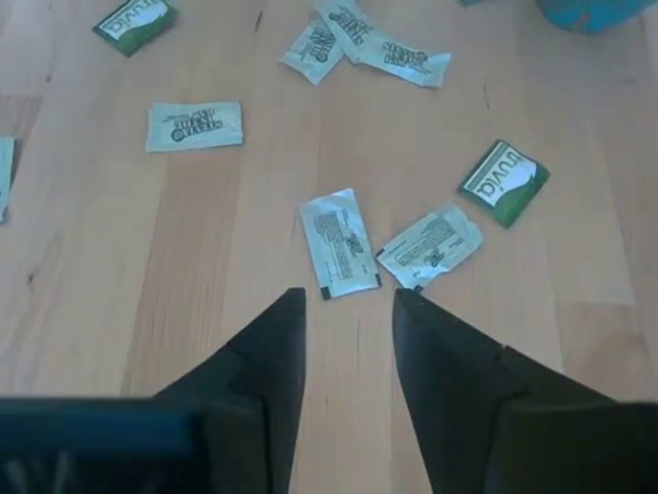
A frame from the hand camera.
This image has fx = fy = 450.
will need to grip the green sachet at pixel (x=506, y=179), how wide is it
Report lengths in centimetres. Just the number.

3.8

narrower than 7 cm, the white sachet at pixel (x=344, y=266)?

yes

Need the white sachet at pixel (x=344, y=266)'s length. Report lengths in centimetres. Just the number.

6.1

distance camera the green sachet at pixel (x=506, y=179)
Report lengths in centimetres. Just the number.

28.0

